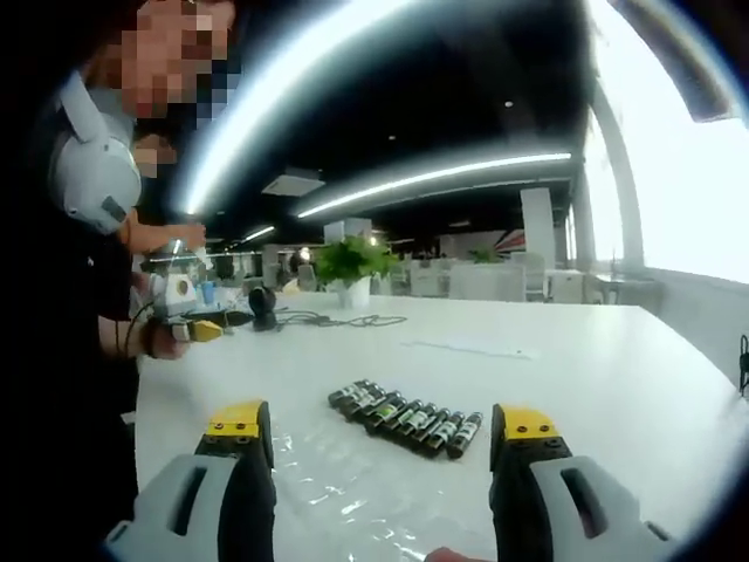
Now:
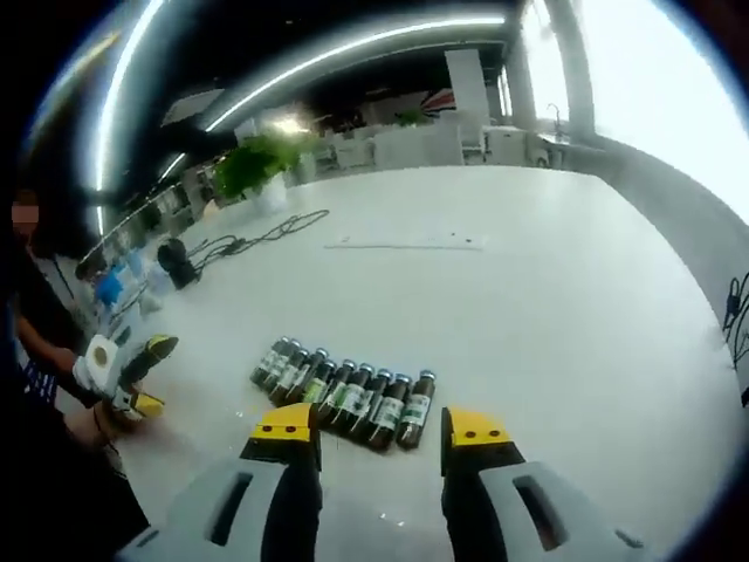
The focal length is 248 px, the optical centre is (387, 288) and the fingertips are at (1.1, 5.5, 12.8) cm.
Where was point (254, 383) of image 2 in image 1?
[328, 404]
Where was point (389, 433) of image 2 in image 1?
[442, 444]
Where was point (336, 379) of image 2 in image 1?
[406, 408]
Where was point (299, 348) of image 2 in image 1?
[377, 388]
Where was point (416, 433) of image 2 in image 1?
[464, 445]
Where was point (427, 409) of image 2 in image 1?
[475, 431]
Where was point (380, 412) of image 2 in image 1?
[438, 429]
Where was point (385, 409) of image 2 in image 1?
[443, 427]
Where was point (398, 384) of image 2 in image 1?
[455, 416]
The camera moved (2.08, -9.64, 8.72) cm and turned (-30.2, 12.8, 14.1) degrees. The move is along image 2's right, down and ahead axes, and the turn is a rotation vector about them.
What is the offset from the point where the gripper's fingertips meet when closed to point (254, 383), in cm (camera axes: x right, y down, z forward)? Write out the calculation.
Same point in image 1: (328, 404)
Lens distortion: large, but it mostly cancels out here
Corrected for the turn = (328, 404) rotated by (30.2, -12.8, -14.1) degrees = (289, 286)
Parallax in y = 286 - 383 = -97 px
Pixels from centre = 286 - 288 = -2 px
Depth = (focal length * move down - pixels from centre * move ahead) / parallax = (248 * (-9.64) - (-2) * 8.72) / (-97) = (-2390.72 - (-17.44)) / (-97) = -2373.28 / (-97) = 24.5 cm
Right of the camera ≈ -15.6 cm
Down from the camera ≈ 11.1 cm
From the fingertips = (right, down, depth) - fingertips = (-15.6, 11.1, 24.5) - (1.1, 5.5, 12.8) = (-16.7, 5.6, 11.7) cm
Between the fingers? no
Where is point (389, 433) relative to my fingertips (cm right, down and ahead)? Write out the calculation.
Same point in image 1: (442, 444)
Lens distortion: large, but it mostly cancels out here
Corrected for the turn = (442, 444) rotated by (30.2, -12.8, -14.1) degrees = (397, 287)
Parallax in y = 287 - 433 = -146 px
Pixels from centre = 287 - 288 = -1 px
Depth = (focal length * move down - pixels from centre * move ahead) / parallax = (248 * (-9.64) - (-1) * 8.72) / (-146) = (-2390.72 - (-8.72)) / (-146) = -2382 / (-146) = 16.3 cm
Right of the camera ≈ 0.1 cm
Down from the camera ≈ 10.9 cm
From the fingertips = (right, down, depth) - fingertips = (0.1, 10.9, 16.3) - (1.1, 5.5, 12.8) = (-1.0, 5.4, 3.5) cm
Between the fingers? no
